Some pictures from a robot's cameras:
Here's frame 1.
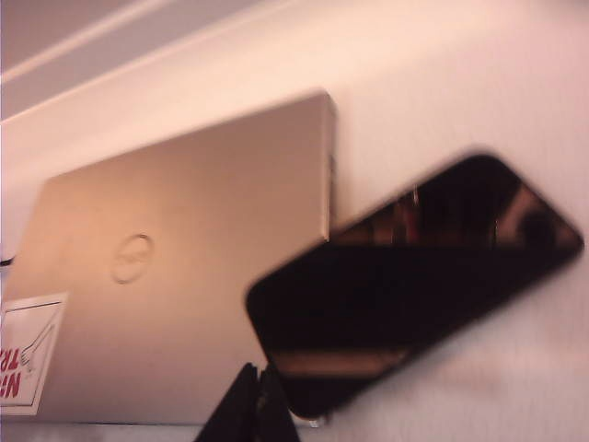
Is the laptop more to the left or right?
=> left
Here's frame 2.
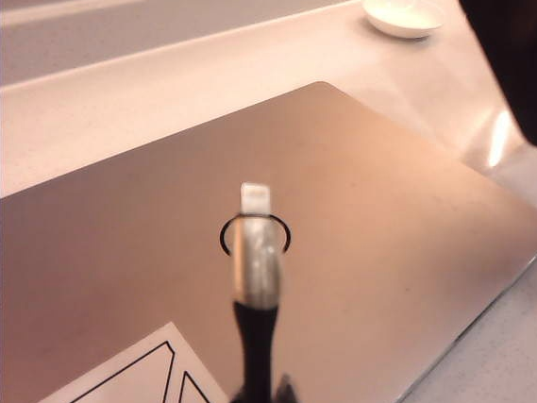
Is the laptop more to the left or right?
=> right
